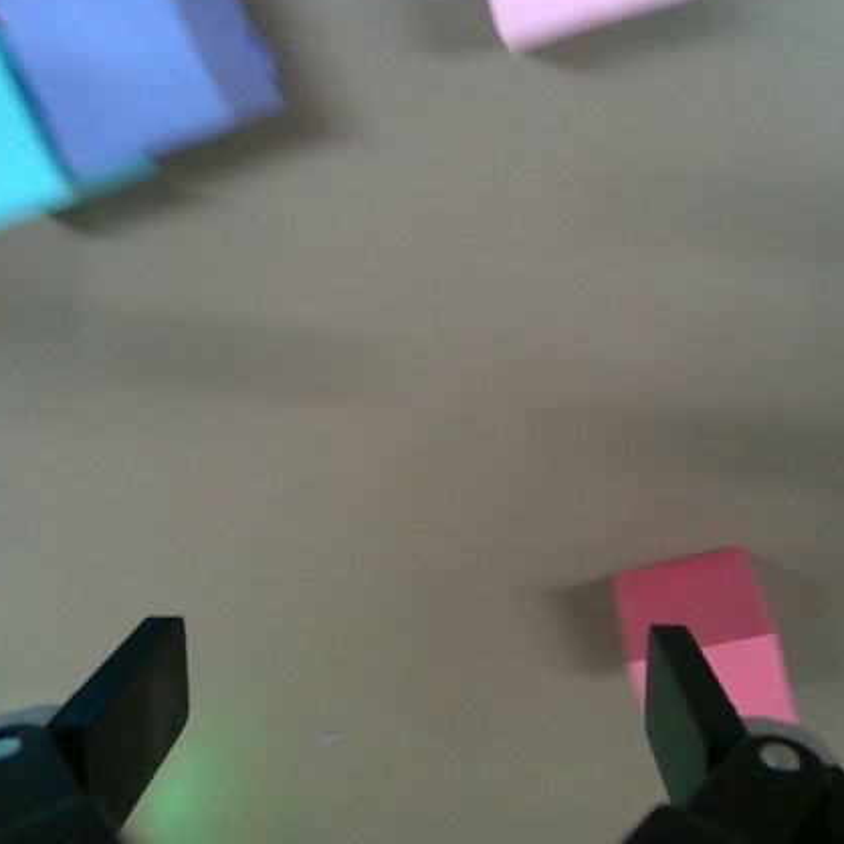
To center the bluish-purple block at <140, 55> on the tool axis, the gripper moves 9.2 cm left and 15.2 cm up.
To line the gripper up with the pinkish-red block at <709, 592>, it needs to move 11.6 cm right.
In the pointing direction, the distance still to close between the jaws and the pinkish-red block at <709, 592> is 17.2 cm.
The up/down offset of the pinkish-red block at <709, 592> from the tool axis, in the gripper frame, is 5.1 cm down.
